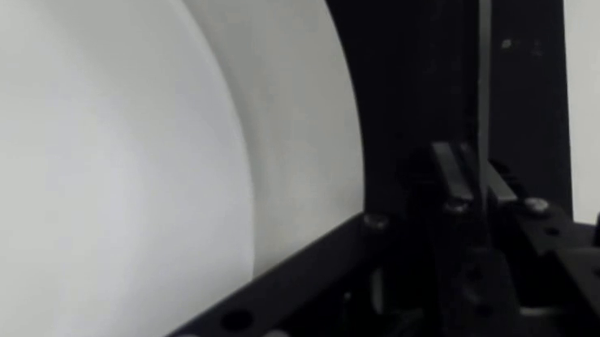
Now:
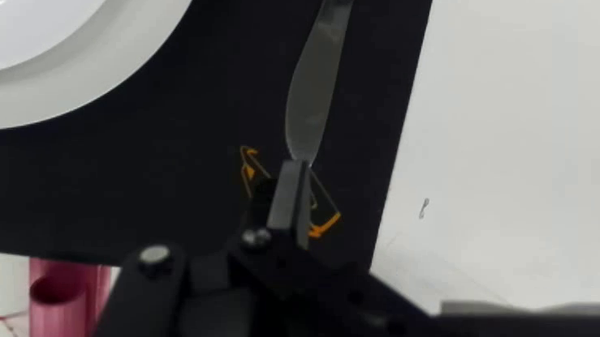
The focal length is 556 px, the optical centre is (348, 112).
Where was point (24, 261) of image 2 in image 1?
out of view
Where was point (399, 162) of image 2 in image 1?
hidden
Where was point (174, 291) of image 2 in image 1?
on the gripper
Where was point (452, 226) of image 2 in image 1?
out of view
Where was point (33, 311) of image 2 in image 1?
out of view
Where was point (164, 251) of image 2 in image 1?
on the gripper
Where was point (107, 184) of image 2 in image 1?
out of view
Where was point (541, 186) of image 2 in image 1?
out of view
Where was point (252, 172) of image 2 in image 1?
out of view
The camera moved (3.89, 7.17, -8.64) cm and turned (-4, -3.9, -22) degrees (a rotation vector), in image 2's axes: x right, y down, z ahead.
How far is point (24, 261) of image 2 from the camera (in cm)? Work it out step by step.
In image 1: out of view, so can't triangulate
Estimated depth ≈ 31.0 cm
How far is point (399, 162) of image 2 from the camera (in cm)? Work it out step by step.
In image 1: hidden, so can't triangulate
Estimated depth ≈ 29.3 cm
